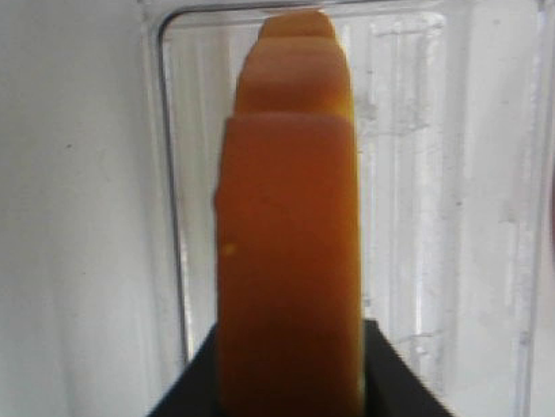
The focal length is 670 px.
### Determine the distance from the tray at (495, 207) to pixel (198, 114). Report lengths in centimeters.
Close to 14.3 centimeters.

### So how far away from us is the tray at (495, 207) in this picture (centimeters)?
Maybe 29.4 centimeters.

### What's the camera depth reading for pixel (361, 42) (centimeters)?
Approximately 24.4 centimeters.

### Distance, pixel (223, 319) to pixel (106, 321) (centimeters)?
About 16.3 centimeters apart.

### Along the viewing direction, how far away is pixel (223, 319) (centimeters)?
Depth: 8.1 centimeters.

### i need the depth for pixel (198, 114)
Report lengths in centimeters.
It's about 22.7 centimeters away.

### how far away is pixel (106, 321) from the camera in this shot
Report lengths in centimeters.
Estimated at 23.3 centimeters.

